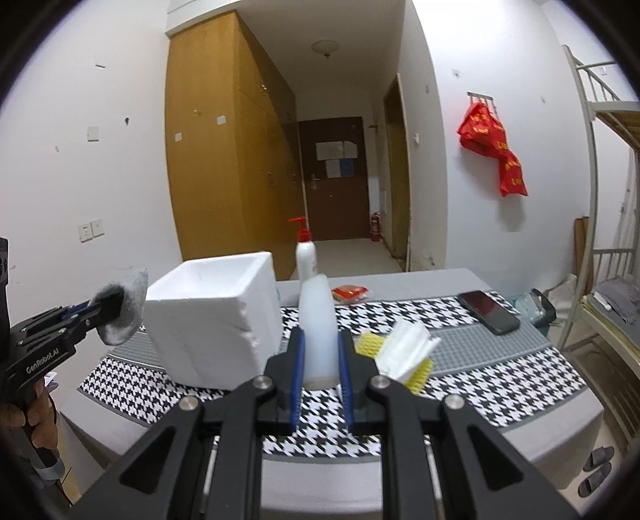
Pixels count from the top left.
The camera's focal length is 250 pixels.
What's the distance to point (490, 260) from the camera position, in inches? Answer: About 53.6 in.
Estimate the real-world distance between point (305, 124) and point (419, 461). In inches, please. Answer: About 166.3 in.
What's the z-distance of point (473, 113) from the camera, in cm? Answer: About 99.4 cm.
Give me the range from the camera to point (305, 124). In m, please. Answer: About 3.472 m.
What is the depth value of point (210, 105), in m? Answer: About 1.243 m.
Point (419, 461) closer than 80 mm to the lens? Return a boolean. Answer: True
